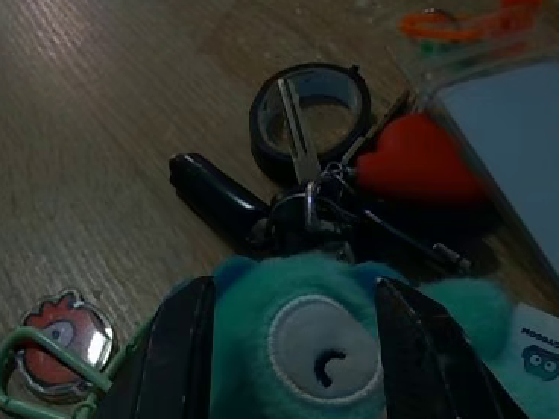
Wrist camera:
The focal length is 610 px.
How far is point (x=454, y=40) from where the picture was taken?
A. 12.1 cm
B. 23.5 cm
B

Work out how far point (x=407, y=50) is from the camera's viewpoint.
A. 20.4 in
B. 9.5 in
B

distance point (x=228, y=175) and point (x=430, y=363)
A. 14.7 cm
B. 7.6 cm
A

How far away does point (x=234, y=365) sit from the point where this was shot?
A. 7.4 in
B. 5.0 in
B

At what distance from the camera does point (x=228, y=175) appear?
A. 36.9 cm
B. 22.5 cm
B

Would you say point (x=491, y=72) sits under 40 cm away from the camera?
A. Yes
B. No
A

